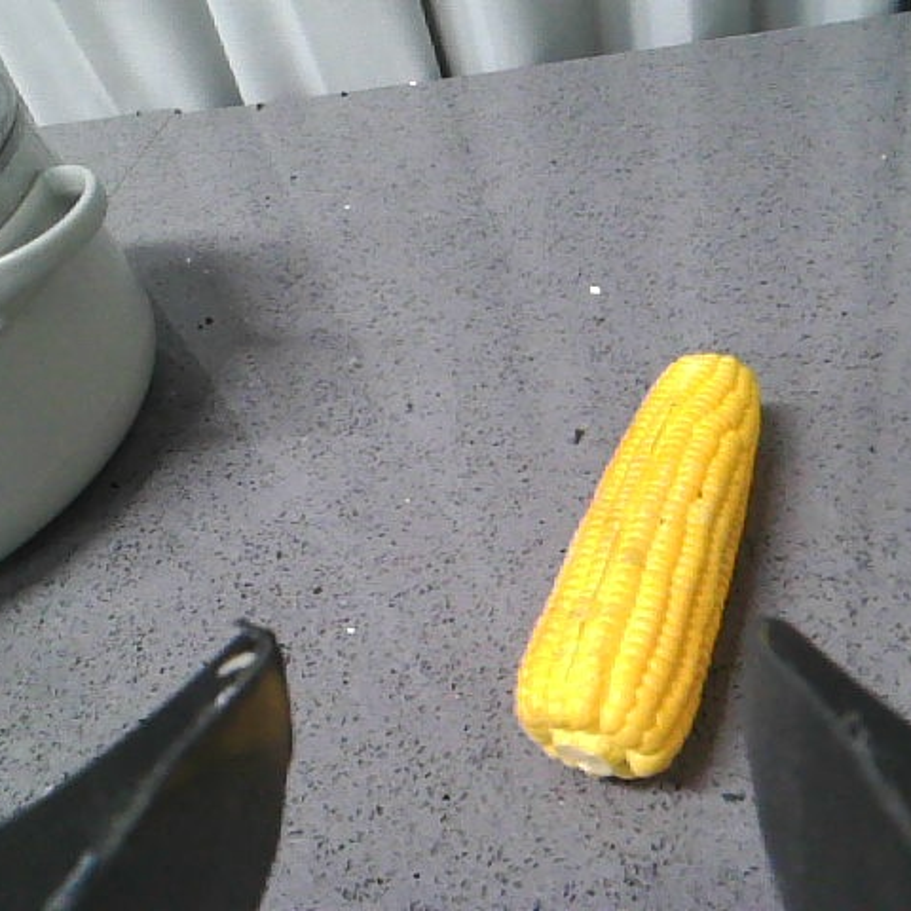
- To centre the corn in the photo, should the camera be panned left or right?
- right
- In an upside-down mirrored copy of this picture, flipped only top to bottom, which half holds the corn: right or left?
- right
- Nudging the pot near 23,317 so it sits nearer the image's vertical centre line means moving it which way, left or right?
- right
